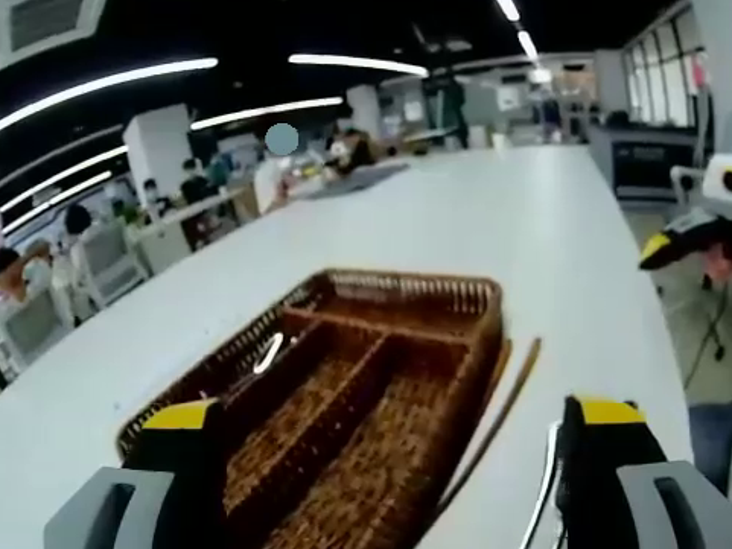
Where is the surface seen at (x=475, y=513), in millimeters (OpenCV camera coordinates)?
(66, 150, 153)

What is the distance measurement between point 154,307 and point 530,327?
2.348 ft

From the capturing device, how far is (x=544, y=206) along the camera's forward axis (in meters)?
0.61

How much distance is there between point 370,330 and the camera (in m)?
0.30

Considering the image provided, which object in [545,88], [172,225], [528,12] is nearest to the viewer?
[172,225]

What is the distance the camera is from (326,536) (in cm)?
16.0

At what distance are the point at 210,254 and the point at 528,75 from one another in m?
5.17

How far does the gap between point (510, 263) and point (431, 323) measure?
17.1 centimetres

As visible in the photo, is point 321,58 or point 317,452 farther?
point 321,58

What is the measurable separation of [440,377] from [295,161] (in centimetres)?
152.3

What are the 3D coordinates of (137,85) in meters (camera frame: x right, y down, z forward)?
(-2.786, -2.229, 2.651)

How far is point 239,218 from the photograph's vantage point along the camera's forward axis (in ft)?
10.87

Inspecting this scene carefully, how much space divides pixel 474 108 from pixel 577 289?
205.35 inches

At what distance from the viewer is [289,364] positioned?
0.988ft

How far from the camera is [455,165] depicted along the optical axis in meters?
1.25

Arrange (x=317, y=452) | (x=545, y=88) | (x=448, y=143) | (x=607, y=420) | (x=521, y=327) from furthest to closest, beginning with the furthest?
(x=545, y=88), (x=448, y=143), (x=521, y=327), (x=317, y=452), (x=607, y=420)

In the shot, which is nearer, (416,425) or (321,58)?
(416,425)

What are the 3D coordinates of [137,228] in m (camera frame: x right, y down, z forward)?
(-1.994, -0.381, 2.280)

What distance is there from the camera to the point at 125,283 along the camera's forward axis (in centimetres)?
179.1

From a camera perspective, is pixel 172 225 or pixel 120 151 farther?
pixel 120 151

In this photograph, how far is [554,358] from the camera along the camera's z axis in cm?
25.2

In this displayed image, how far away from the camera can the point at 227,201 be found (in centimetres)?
336.8

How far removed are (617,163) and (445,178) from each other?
6.907ft
